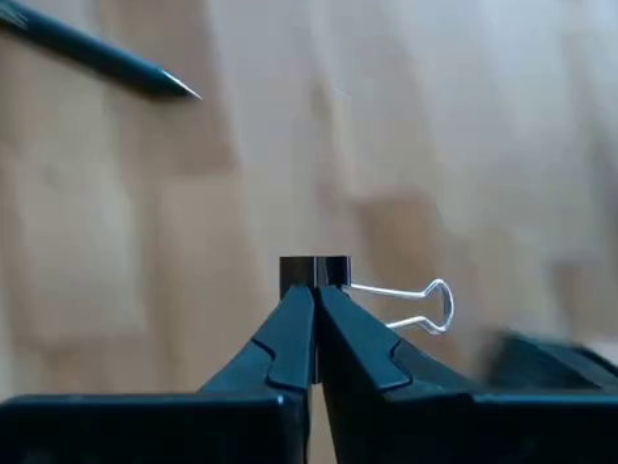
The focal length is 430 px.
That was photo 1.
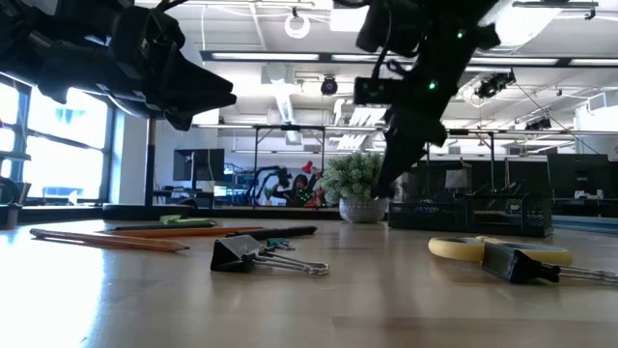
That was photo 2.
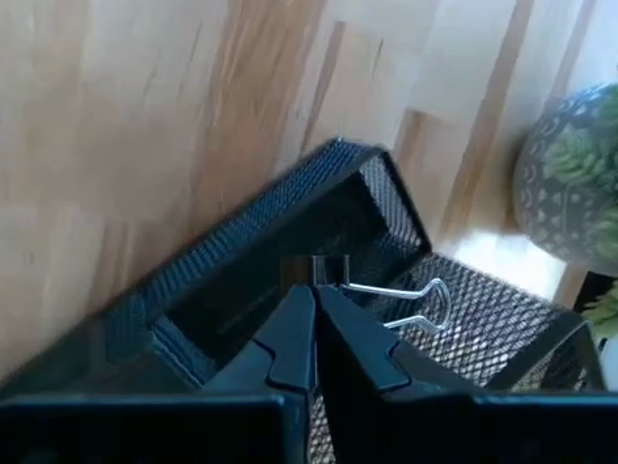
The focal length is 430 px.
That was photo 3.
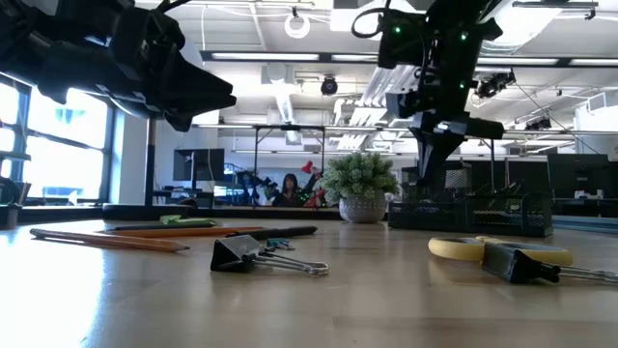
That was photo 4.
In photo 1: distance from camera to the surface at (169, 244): 157 mm
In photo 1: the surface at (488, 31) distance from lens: 219 mm
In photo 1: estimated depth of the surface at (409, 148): 197 mm
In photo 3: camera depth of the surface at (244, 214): 168 mm
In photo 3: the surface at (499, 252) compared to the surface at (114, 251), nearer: the surface at (114, 251)
